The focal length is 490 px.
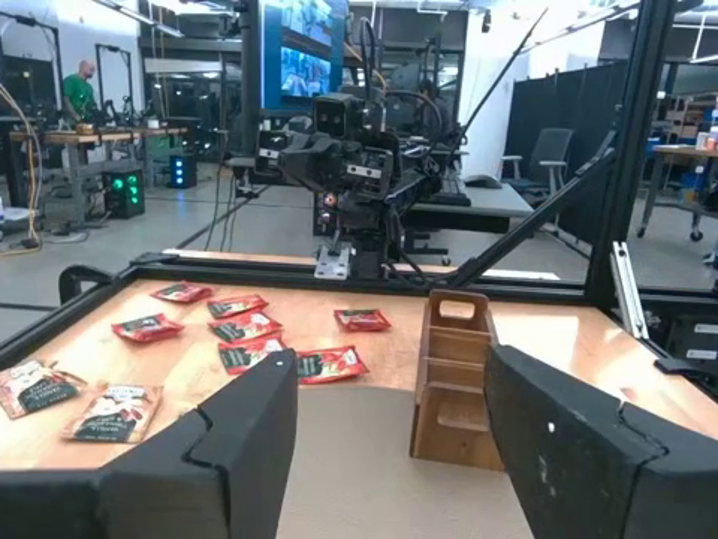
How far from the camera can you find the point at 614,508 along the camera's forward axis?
0.063m

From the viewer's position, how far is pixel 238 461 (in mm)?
64

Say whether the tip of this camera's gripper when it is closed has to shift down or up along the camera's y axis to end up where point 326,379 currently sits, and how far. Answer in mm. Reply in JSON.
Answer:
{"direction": "down", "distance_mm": 92}

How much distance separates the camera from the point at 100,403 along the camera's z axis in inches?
16.52

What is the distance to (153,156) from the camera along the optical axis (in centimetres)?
502.4

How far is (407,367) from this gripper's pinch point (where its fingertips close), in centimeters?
44.2

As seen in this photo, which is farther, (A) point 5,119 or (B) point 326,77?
(A) point 5,119

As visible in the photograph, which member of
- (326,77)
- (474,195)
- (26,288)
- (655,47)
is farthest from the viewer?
(26,288)

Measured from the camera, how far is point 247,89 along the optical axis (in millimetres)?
1171

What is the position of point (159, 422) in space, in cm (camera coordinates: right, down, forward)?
(-17.3, 13.2, 41.0)

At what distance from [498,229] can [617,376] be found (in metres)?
0.684

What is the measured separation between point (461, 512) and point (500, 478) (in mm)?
54

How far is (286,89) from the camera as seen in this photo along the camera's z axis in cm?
129.1

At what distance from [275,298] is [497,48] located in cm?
391.8

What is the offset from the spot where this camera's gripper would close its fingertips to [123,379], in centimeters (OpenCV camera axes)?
(-24.0, 8.9, 36.0)

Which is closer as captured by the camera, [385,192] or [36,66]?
[385,192]

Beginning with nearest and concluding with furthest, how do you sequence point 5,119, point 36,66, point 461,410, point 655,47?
point 461,410, point 655,47, point 5,119, point 36,66

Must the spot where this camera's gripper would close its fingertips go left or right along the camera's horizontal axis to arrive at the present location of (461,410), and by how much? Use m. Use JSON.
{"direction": "right", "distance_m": 0.075}

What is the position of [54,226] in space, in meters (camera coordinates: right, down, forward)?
(-2.668, -0.374, 4.126)

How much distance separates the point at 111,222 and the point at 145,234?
23.35 inches

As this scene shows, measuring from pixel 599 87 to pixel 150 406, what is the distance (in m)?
3.833

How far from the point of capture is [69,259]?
3411 mm

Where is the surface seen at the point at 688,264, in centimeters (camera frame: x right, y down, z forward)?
(248.1, -3.9, 370.8)

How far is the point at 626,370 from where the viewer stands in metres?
0.564

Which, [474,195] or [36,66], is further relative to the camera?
[36,66]

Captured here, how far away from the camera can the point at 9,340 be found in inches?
19.51

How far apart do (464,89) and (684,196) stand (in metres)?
2.470
